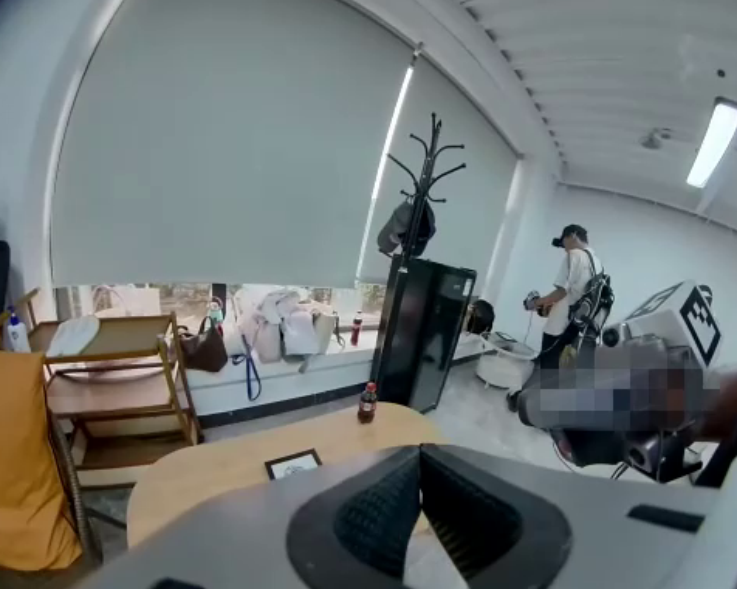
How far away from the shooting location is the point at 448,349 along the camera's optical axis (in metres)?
1.43

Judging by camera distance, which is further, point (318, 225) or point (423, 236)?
point (318, 225)

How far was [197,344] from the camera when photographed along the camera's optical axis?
38.69 inches

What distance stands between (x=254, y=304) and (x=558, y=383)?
1335 millimetres

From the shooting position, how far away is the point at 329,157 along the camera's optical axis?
1.30 m

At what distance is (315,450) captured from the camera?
62.6cm

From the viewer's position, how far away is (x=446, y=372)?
1.51 meters

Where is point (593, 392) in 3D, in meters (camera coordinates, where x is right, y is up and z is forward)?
(0.135, -0.057, 0.093)

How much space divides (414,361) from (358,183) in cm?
115.2

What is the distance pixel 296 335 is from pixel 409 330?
2.013 feet

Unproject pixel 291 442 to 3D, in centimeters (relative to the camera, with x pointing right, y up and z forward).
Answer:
(-25.7, -45.1, 64.6)

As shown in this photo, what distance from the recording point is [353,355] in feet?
4.99

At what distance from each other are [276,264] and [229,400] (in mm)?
788

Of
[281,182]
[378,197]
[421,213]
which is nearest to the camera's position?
[421,213]

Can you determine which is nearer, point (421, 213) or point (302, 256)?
point (421, 213)

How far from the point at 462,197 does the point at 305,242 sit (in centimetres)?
138.9

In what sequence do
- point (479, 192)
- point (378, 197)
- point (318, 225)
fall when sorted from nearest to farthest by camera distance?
1. point (318, 225)
2. point (378, 197)
3. point (479, 192)

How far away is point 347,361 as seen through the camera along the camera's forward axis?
1500 mm

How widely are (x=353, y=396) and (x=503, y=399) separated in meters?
1.41

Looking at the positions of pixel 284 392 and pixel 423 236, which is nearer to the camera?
pixel 423 236

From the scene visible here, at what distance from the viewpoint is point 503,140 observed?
1987 millimetres

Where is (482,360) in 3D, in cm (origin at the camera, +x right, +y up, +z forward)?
(116.6, -67.2, 215.4)

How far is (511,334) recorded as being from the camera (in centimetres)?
277.1
